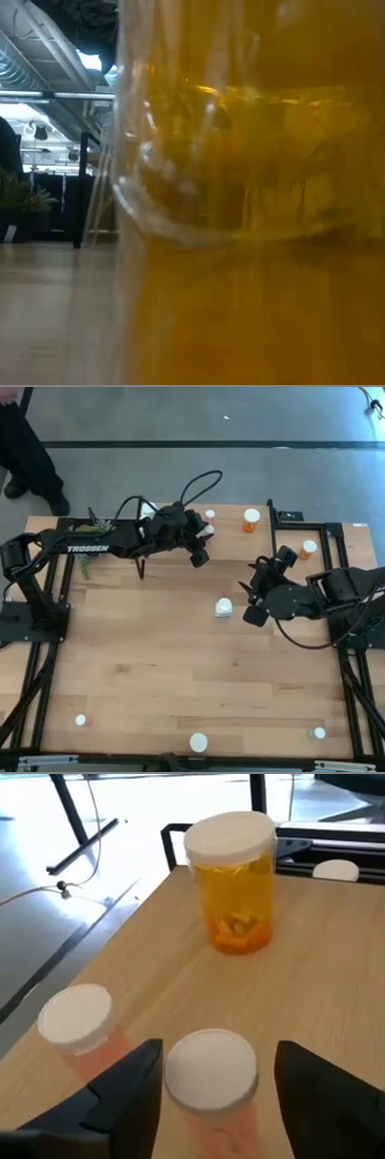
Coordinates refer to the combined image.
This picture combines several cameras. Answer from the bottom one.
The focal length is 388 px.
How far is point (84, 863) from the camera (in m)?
2.73
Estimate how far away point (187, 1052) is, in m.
0.11
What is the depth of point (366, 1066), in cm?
16.4
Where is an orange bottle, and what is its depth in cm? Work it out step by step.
Location: (236, 880)
Edges: (225, 812), (250, 952)
Span in pixels = √((250 - 225)² + (952 - 812)²) = 142 px
Real span ≈ 7.6 cm
Distance = focal length · real span / span in pixels = 388 · 7.6 / 142 = 20.8 cm
